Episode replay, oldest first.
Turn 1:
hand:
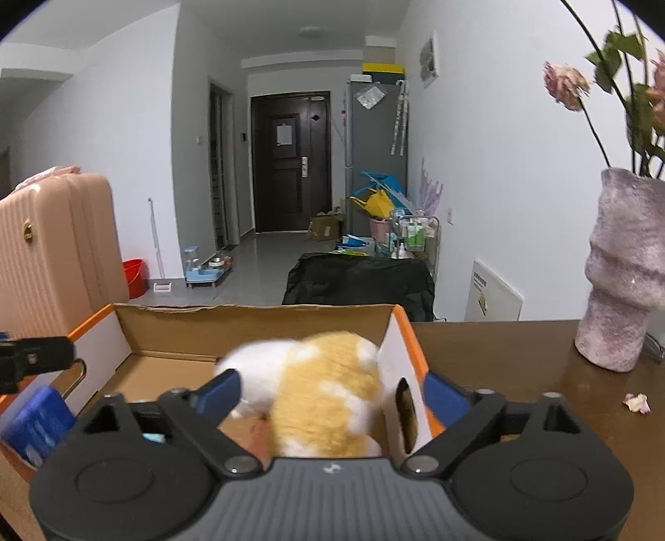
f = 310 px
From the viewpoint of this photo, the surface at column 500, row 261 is 39.9 inches away.
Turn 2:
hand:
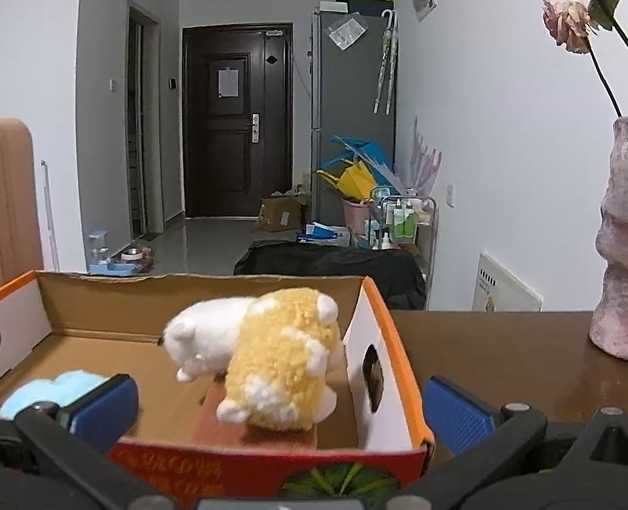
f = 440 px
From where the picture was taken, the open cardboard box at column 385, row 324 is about 11.1 inches away.
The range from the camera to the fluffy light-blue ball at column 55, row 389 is 9.7 inches.
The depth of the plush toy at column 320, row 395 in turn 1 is 6.0 inches.
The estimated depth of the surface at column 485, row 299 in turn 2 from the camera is 50.2 inches.
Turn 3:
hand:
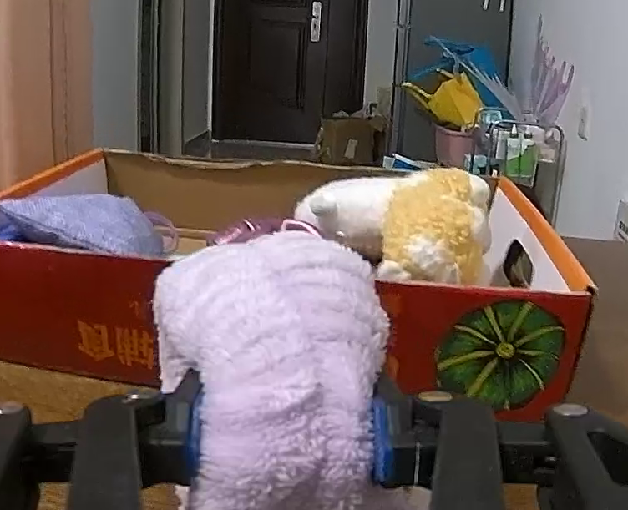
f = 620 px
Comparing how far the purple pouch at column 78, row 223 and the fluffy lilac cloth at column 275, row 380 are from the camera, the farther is the purple pouch.
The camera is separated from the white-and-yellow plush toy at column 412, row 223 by 12.3 inches.
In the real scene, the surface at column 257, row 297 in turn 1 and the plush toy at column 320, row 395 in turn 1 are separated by 94.1 inches, point to point.
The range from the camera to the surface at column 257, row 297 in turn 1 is 96.9 inches.
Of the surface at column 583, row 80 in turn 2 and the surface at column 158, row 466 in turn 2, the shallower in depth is the surface at column 158, row 466 in turn 2.
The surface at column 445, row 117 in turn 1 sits 56.5 inches from the camera.
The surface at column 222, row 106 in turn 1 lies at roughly 123.1 inches from the camera.
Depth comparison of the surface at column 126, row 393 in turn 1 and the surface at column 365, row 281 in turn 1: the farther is the surface at column 365, row 281 in turn 1.
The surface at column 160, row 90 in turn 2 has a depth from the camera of 146.0 inches.
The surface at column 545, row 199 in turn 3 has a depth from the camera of 77.1 inches.
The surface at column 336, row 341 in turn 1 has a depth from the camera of 7.3 inches.
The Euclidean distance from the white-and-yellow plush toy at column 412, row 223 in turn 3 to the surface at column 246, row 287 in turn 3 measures 7.7 inches.
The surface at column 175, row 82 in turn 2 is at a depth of 161.7 inches.
